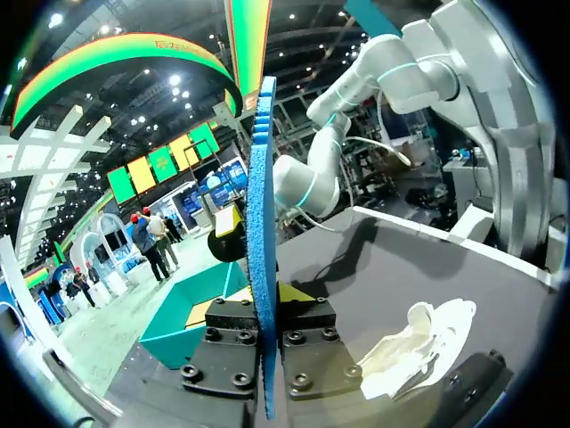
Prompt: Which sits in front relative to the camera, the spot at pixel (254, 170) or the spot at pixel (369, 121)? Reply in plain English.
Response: Looking at the spot at pixel (254, 170) and the spot at pixel (369, 121), what sits nearer the lens is the spot at pixel (254, 170).

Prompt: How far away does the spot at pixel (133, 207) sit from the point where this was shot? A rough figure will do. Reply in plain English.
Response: Looking through the camera, the spot at pixel (133, 207) is about 17 feet away.

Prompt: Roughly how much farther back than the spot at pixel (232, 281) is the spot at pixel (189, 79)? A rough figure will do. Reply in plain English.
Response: The difference in camera distance, the spot at pixel (189, 79) minus the spot at pixel (232, 281), is 11 feet.

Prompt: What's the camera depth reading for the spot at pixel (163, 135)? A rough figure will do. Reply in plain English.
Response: The distance between the lens and the spot at pixel (163, 135) is 17 feet.

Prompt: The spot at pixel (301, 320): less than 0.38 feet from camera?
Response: Yes

